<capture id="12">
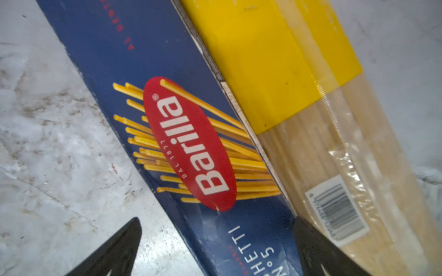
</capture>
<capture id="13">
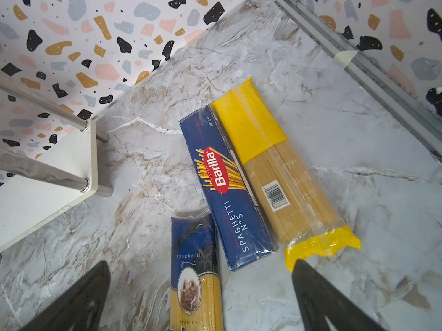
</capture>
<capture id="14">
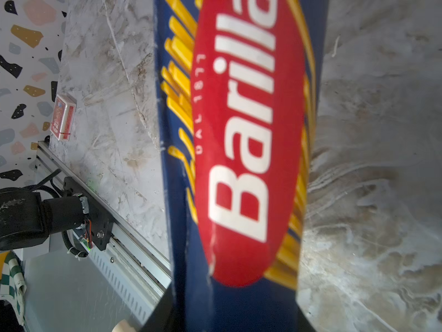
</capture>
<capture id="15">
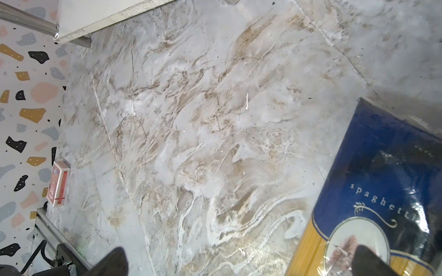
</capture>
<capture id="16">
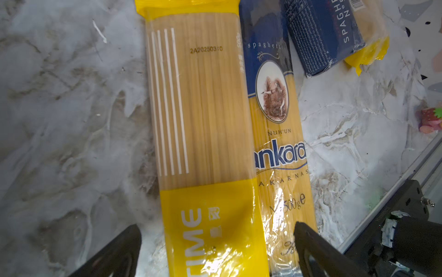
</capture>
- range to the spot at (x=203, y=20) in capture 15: 12.7 in
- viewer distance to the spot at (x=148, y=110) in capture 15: 15.5 in
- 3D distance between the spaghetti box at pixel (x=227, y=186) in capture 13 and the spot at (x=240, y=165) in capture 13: 2.1 in
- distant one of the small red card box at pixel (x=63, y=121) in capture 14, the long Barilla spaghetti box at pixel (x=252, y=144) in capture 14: the small red card box
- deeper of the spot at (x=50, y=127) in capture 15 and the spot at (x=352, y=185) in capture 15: the spot at (x=50, y=127) in capture 15
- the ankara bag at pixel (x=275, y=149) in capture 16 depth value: 5.8 in
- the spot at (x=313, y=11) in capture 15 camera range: 8.5 in
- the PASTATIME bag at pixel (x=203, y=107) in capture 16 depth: 5.0 in
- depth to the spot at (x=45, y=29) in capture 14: 19.4 in
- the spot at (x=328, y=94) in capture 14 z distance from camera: 7.0 in
